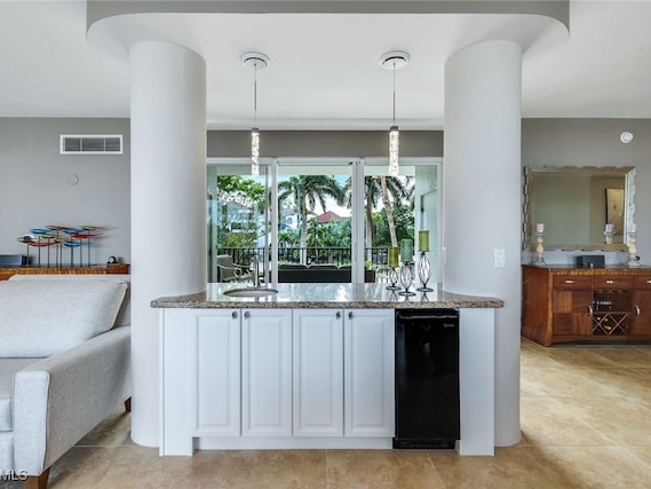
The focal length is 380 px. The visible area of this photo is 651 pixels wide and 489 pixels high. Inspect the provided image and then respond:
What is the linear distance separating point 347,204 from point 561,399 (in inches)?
126

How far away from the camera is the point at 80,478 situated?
1951 mm

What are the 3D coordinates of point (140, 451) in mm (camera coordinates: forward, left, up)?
(2218, 1102, -1230)

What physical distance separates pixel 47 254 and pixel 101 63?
281cm

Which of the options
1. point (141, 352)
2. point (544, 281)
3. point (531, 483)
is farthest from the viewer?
point (544, 281)

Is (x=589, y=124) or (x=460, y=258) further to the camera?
(x=589, y=124)

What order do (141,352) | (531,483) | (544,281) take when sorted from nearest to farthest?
(531,483) < (141,352) < (544,281)

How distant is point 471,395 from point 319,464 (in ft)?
3.16

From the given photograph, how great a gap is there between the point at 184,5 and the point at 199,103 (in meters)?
0.56

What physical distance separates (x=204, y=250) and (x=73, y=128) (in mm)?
3517

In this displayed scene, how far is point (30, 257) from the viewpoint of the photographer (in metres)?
4.62

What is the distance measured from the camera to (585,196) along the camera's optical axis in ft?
16.4

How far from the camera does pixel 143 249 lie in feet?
7.68

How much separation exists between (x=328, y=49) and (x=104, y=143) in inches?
138

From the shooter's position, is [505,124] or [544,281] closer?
[505,124]

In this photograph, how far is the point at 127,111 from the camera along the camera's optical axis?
437 cm

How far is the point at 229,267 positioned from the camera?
17.0ft

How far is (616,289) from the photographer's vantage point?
4.36 m

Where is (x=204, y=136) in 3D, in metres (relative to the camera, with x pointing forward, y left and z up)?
(2.54, 0.82, 0.73)

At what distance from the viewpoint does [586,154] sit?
16.4 feet

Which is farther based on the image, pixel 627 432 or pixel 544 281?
pixel 544 281

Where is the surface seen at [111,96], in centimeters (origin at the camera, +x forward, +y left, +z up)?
(384, 221, 152)

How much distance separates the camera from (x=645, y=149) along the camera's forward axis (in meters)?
4.97
